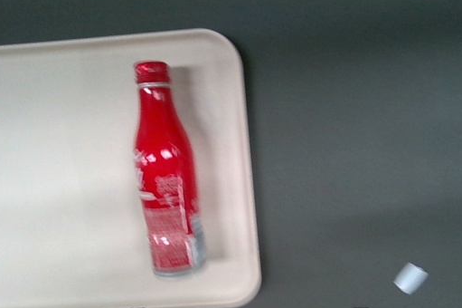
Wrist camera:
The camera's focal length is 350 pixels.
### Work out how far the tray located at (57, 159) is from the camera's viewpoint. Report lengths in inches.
13.3 inches

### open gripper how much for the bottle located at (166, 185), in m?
0.047 metres

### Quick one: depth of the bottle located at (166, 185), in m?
0.294 metres

